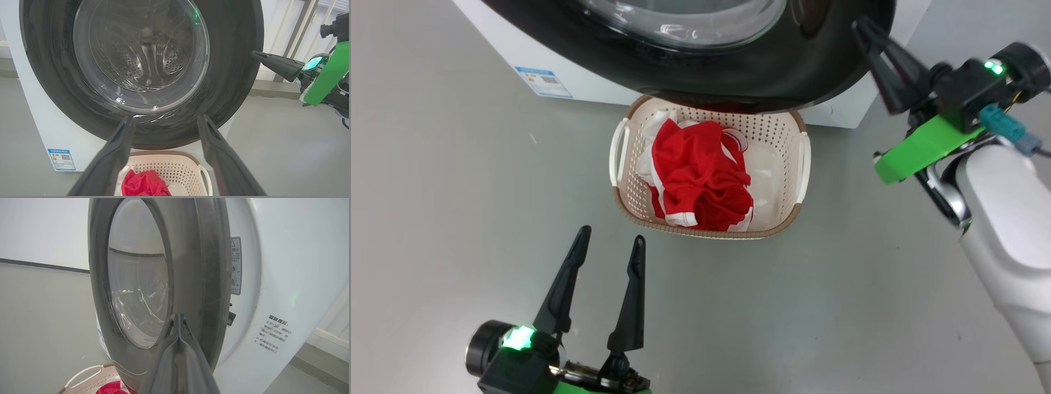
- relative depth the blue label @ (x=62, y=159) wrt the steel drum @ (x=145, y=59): 0.10 m
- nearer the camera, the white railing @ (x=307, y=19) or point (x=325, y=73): point (x=325, y=73)
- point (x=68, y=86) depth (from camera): 0.34 m
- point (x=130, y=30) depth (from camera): 0.35 m
